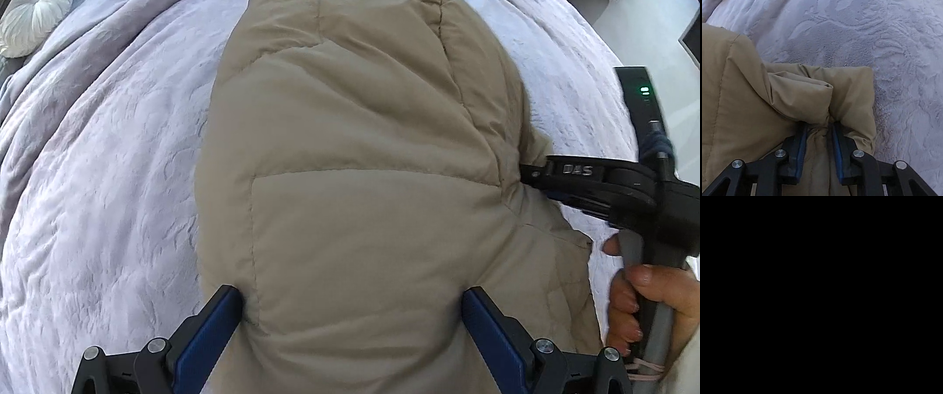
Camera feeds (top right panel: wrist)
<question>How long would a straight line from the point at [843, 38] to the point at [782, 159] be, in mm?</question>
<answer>115 millimeters</answer>
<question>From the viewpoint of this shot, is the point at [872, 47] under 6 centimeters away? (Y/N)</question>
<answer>N</answer>
